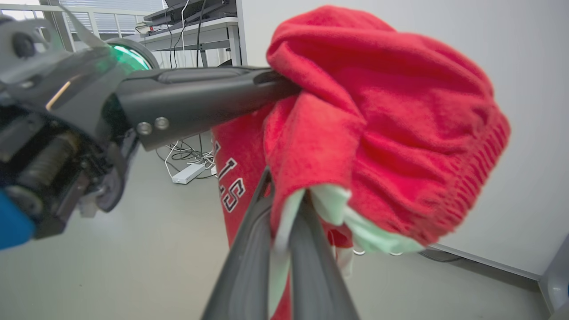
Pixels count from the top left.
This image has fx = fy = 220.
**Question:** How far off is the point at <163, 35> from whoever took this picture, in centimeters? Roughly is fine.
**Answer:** About 118 cm from the camera.

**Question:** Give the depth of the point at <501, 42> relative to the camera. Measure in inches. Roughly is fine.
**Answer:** That's 17 in.

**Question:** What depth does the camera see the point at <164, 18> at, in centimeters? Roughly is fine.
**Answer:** It's 120 cm away.

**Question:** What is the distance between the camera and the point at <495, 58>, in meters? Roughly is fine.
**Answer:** It's about 0.44 m away.

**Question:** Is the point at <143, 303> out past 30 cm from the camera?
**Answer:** yes

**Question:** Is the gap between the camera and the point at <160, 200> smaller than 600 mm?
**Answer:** no

